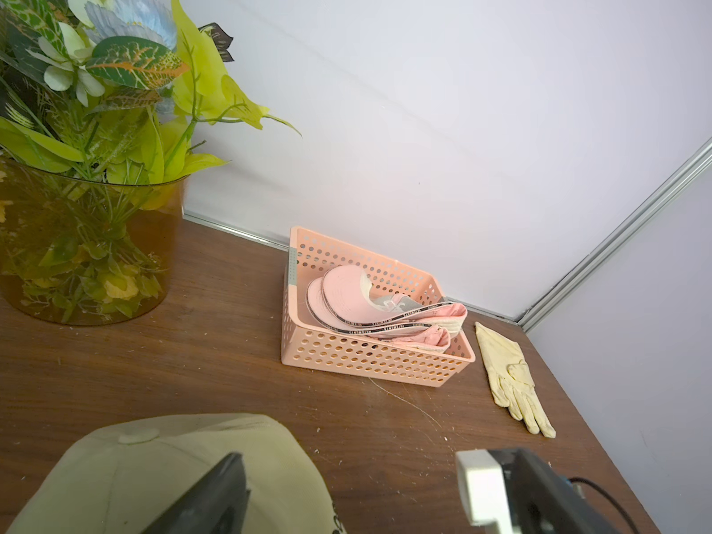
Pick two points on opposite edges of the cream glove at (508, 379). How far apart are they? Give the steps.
Real size ~ 24.2 cm
Endpoints: (487, 328), (532, 433)
Apparent size = sqrt((532 - 487)**2 + (433 - 328)**2) = 114 px
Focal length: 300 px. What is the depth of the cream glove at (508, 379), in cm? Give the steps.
Depth = focal length * real size / apparent size = 300 * 24.2 / 114 = 63.7 cm
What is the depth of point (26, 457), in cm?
22.6
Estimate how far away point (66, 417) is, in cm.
25.3
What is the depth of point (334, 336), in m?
0.369
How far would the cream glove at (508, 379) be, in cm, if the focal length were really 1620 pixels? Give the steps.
Depth = focal length * real size / apparent size = 1620 * 24.2 / 114 = 343.9 cm
